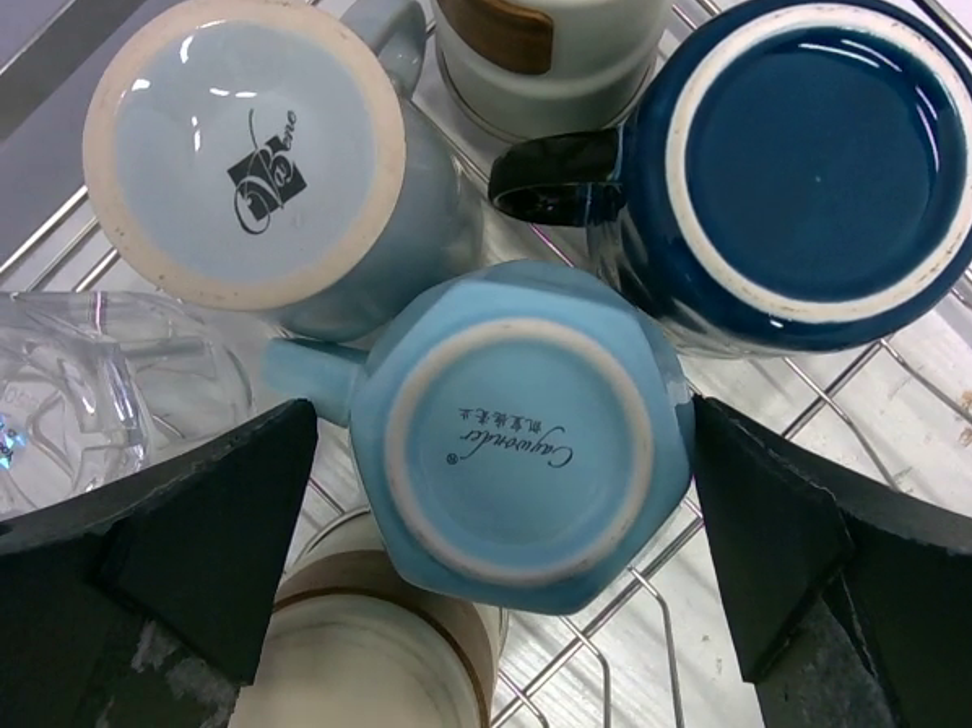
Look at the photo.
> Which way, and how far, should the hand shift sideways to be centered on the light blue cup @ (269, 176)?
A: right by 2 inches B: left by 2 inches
B
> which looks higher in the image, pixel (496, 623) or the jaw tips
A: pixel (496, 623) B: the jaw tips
B
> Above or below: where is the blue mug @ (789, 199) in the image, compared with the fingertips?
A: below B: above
B
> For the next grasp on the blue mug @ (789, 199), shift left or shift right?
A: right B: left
A
